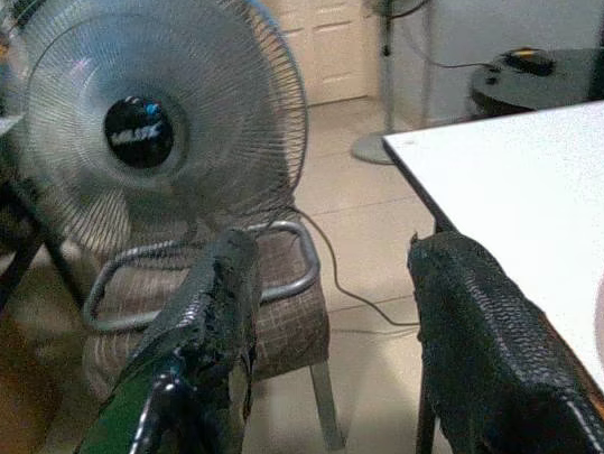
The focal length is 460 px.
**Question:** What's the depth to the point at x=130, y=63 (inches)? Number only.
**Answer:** 22.4

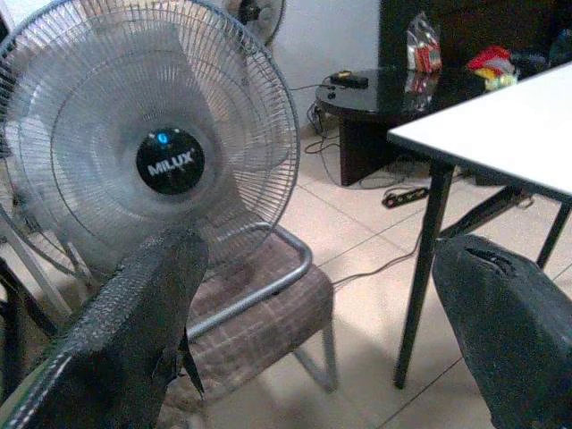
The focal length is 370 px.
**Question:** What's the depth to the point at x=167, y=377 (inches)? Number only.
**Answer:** 3.0

